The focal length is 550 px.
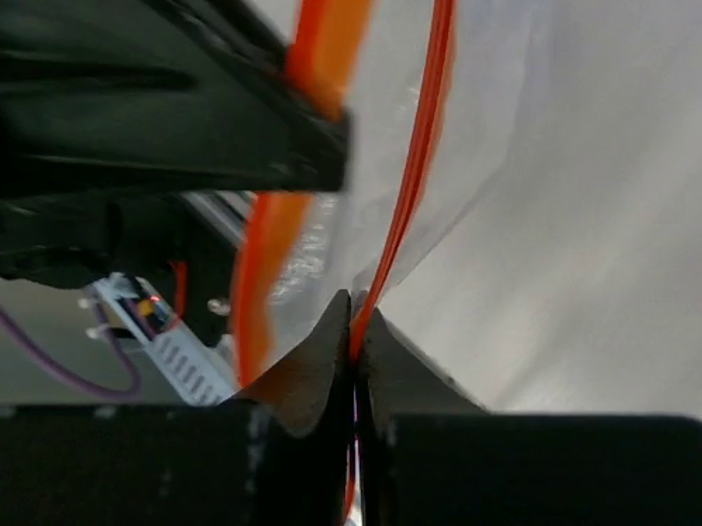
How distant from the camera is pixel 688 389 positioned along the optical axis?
28.1 cm

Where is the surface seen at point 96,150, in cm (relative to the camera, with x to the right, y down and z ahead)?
(-5.4, -2.4, 11.4)

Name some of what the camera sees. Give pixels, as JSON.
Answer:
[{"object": "zipper", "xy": [427, 143]}]

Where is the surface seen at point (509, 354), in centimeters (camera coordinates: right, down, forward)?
(9.3, 5.3, 32.4)

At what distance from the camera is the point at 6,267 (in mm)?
314

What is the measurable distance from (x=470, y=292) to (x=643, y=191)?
111 millimetres

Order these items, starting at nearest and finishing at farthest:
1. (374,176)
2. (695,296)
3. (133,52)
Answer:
(133,52), (695,296), (374,176)

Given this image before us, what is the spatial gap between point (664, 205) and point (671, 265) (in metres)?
0.033

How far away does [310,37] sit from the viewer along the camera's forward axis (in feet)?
0.382

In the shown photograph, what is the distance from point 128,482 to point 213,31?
92 mm

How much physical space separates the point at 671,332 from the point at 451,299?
121 mm

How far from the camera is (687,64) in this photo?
29.3 centimetres

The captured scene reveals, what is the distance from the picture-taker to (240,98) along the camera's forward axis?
107 mm

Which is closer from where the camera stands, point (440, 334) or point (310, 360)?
point (310, 360)

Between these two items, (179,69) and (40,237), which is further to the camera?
(40,237)

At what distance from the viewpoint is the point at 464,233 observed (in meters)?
0.342

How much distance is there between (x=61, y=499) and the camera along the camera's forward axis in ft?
0.119

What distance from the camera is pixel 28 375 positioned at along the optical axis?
49.0 cm
